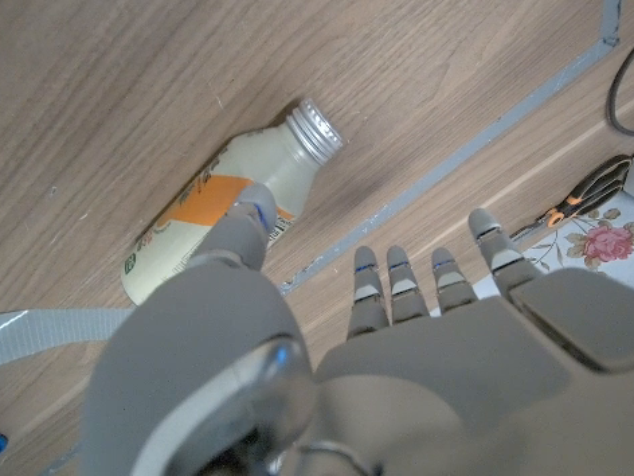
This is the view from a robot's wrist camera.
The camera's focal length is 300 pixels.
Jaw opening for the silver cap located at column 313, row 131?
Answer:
2.1 centimeters
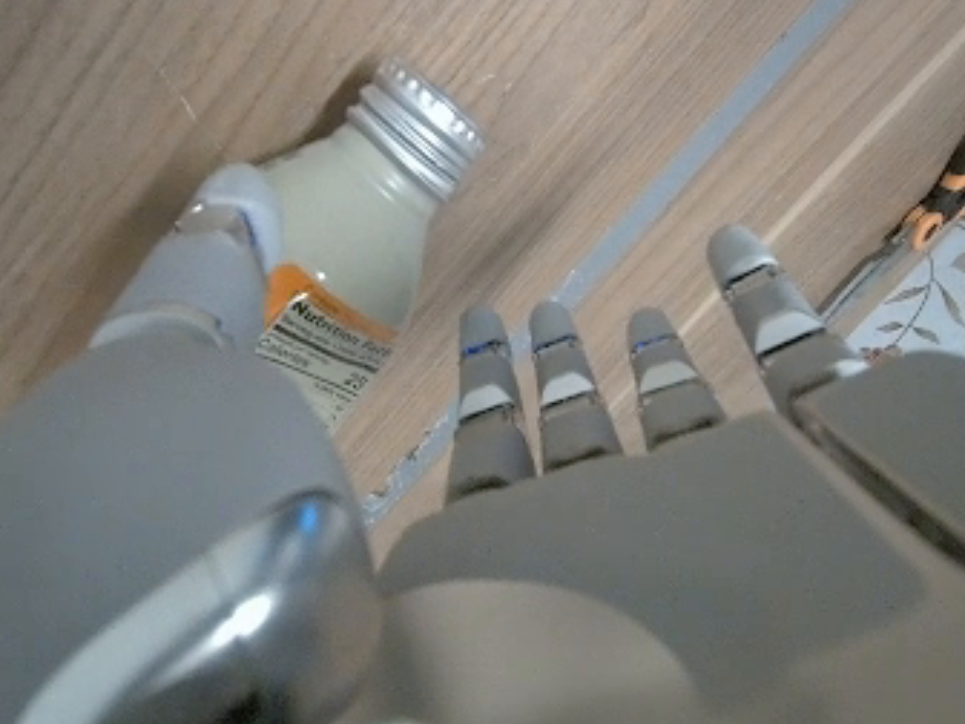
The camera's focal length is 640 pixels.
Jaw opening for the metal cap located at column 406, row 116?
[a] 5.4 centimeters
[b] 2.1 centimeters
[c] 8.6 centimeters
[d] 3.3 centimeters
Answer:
[b] 2.1 centimeters
